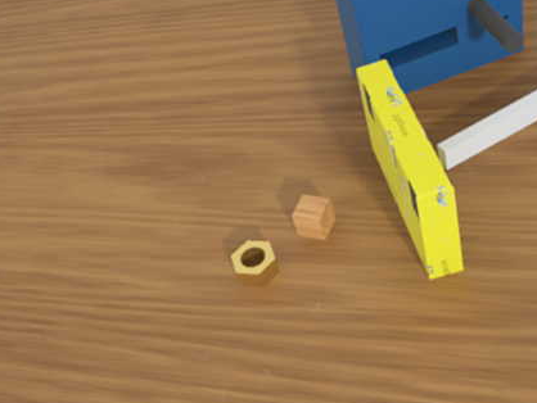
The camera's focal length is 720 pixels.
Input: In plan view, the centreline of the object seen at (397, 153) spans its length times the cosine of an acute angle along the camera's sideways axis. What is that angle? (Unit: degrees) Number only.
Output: 80
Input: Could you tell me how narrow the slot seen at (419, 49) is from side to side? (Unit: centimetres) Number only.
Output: 1.9
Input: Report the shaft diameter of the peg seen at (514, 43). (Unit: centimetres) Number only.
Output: 1.5
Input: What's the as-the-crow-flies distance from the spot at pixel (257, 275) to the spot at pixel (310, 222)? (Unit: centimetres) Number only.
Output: 6.0
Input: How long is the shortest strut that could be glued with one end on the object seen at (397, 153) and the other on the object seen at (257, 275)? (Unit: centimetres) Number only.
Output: 10.4
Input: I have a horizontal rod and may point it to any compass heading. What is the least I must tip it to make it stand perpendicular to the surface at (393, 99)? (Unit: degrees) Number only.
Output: 90
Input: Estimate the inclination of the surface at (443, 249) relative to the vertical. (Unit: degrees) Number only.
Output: 0
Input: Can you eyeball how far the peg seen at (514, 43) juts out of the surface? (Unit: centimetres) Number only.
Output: 6.7
